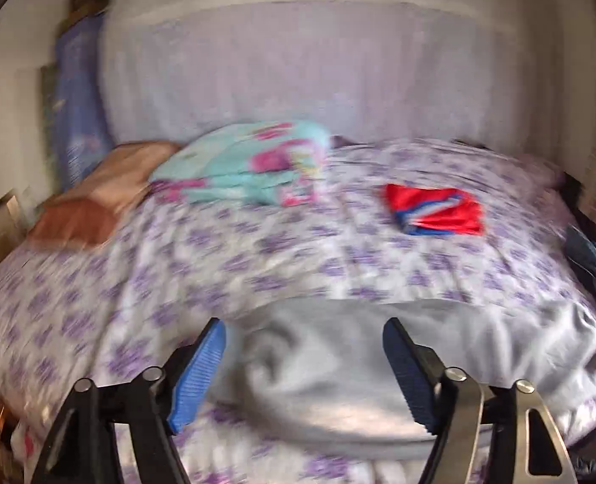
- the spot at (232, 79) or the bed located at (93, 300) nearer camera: The bed located at (93, 300)
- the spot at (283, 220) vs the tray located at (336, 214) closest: Can't see any tray
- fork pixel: Not in the image
